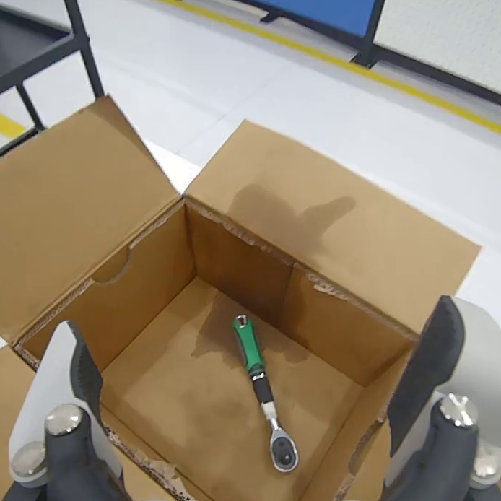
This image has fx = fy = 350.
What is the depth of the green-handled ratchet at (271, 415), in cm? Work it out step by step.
Real span ≈ 19.6 cm
Edge pixels: (238, 315), (290, 471)
Span in pixels = √((290 − 238)² + (471 − 315)²) = 164 px
Depth = focal length × real span ÷ span in pixels = 350 × 19.6 ÷ 164 = 41.8 cm
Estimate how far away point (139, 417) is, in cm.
41.8
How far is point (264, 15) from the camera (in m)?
2.282
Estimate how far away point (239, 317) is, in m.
0.472
